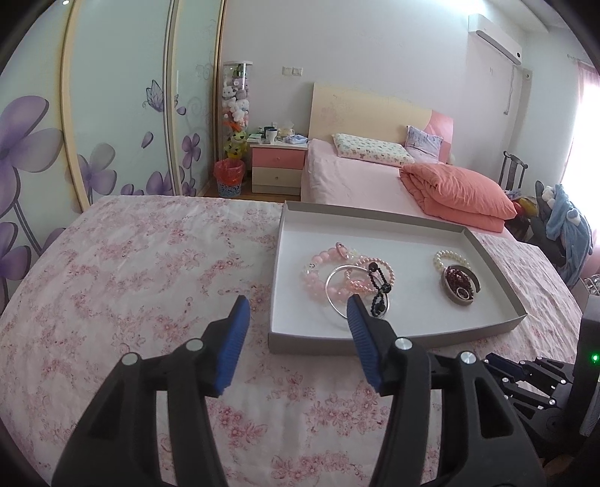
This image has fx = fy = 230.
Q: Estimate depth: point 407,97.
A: ~168.8 centimeters
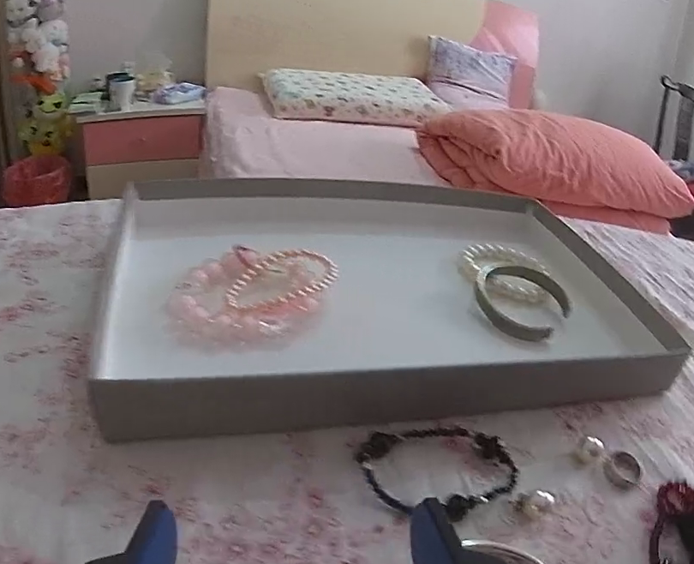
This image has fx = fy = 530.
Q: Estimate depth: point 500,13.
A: ~213.6 centimeters
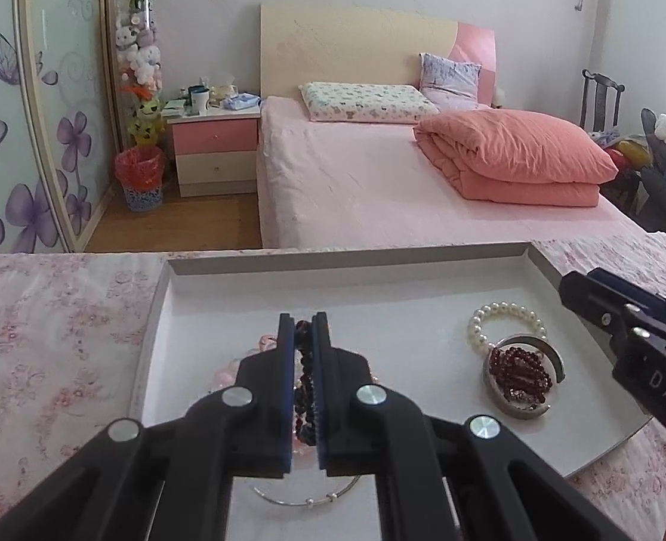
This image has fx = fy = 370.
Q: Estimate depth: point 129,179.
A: ~155.5 centimeters
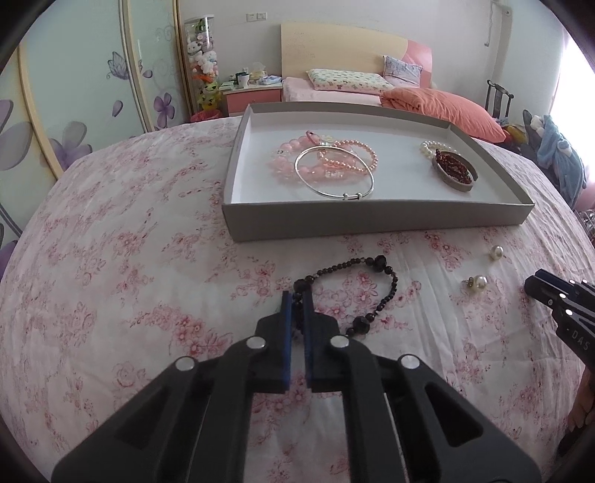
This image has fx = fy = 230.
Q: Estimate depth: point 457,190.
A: ~20.2 centimeters
